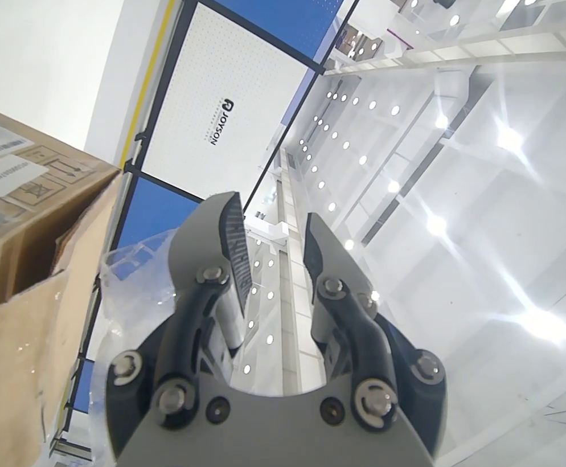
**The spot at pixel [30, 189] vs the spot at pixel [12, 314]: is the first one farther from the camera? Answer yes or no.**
yes

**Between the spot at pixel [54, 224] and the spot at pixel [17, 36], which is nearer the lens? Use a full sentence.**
Comparing the spot at pixel [17, 36] and the spot at pixel [54, 224], the smaller distance from the camera belongs to the spot at pixel [54, 224].

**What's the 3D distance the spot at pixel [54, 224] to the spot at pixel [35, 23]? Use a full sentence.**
The straight-line distance between the spot at pixel [54, 224] and the spot at pixel [35, 23] is 0.249 m.

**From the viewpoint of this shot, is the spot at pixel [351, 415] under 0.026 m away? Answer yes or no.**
no

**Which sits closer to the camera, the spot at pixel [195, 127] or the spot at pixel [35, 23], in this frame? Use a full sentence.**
The spot at pixel [195, 127] and the spot at pixel [35, 23] differ in depth, and the closer of them is the spot at pixel [35, 23].

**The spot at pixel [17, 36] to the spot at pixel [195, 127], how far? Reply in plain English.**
Straight-line distance, the spot at pixel [17, 36] to the spot at pixel [195, 127]: 2.152 m.

